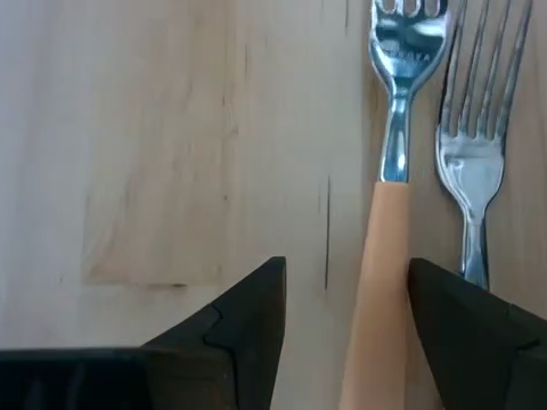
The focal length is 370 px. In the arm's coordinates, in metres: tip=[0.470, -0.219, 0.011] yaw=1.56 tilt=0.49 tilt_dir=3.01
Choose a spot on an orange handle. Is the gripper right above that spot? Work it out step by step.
Orange handle: at (374, 379)
Spot straight below the gripper: (345, 271)
Offset right in the picture ~ 0.007 m
Offset up in the picture ~ -0.031 m
Picture right, in the arm's axes = (cos(yaw), sin(yaw)) = (cos(1.56), sin(1.56)) = (0.011, 1.000)
Picture up, in the arm's axes = (-sin(yaw), cos(yaw)) = (-1.000, 0.011)
Move = offset right * picture right + offset up * picture up = 0.007 * (0.011, 1.000) + (-0.031) * (-1.000, 0.011) = (0.031, 0.007) m
New position = tip + move = (0.470, -0.219) + (0.031, 0.007) = (0.501, -0.212) m
Length of the move = sqrt(0.031**2 + 0.007**2) = 0.032 m
Lined up (within 0.02 m)? 0.032 >= 0.02, so no
